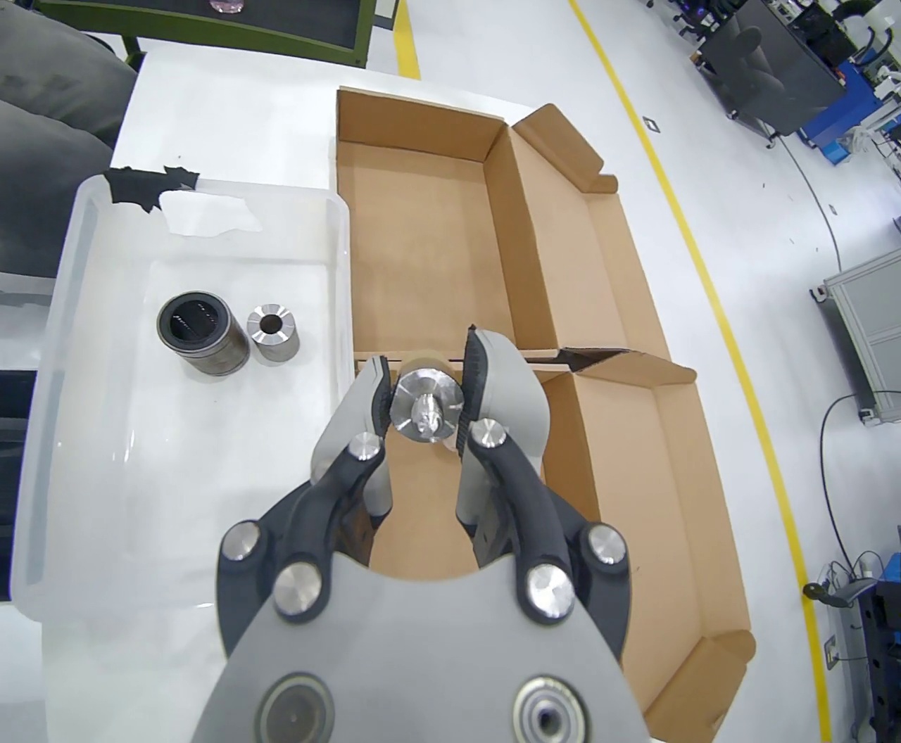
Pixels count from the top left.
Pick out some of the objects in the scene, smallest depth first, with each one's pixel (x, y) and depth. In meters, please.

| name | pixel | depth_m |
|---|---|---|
| clear plastic bin | [139, 462] | 0.271 |
| brown cardboard box | [460, 219] | 0.438 |
| green metal cart | [336, 31] | 0.753 |

